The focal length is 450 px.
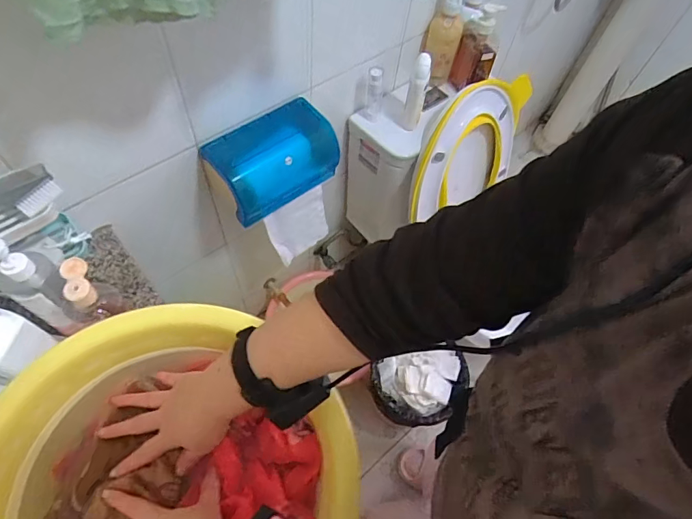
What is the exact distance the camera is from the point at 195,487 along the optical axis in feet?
1.621

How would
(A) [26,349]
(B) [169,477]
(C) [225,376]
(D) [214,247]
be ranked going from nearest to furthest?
(C) [225,376] < (B) [169,477] < (A) [26,349] < (D) [214,247]

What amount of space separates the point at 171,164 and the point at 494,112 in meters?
0.705

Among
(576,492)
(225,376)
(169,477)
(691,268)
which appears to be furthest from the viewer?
(169,477)

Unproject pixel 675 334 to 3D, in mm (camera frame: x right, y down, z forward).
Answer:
(145, 33, 197)

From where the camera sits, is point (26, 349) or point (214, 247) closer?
point (26, 349)

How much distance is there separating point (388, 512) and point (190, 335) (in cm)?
91.8

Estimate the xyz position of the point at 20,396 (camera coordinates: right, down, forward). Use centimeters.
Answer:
(-34.2, 14.4, 46.7)

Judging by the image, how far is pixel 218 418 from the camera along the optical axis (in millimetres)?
445

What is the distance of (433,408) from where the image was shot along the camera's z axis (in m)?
1.192

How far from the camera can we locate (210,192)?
906 millimetres

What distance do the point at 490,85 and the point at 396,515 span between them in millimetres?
1067

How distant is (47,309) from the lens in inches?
23.09

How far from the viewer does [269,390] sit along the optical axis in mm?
419

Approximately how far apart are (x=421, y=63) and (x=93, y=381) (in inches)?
30.17

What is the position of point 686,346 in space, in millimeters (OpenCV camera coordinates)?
(147, 38, 192)

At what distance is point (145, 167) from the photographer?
77.1 centimetres

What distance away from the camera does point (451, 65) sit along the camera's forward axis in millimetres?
1032

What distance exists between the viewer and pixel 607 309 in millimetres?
225

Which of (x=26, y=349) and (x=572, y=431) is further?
(x=26, y=349)

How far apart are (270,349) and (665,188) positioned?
31.2 centimetres

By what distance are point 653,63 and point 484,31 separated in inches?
45.12

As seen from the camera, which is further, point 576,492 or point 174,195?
point 174,195
